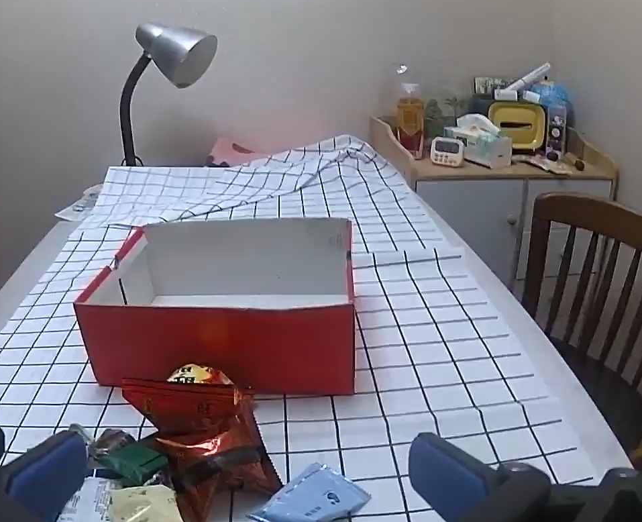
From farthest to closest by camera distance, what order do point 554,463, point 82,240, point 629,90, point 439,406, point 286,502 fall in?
point 629,90, point 82,240, point 439,406, point 554,463, point 286,502

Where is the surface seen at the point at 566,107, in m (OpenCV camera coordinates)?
(0.758, -0.480, 1.350)

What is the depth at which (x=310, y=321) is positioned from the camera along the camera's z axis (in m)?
0.451

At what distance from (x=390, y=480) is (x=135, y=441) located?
0.233 m

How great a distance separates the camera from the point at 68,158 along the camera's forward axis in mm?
1269

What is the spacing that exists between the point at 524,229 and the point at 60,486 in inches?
48.95

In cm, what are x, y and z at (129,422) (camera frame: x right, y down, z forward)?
(-19.2, 16.1, 45.8)

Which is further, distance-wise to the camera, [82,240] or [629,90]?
[629,90]

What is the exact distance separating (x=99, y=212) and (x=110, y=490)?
80.0 cm

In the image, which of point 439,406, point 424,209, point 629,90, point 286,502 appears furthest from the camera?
point 629,90

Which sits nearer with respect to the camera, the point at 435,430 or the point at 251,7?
the point at 435,430

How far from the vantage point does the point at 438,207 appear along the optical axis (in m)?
1.127

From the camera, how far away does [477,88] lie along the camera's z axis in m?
1.352

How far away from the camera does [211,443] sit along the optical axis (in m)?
0.358

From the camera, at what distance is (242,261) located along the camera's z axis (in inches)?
26.25

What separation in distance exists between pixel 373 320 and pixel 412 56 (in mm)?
968

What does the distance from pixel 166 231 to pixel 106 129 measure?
2.578 feet

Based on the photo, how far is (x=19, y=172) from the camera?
4.110 feet

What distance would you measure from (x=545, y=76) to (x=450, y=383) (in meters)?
1.205

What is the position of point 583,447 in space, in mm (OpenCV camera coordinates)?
(261, 169, 412)

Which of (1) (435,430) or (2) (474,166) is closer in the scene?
(1) (435,430)

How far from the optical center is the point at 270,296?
26.86 inches

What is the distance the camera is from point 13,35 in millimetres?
1092
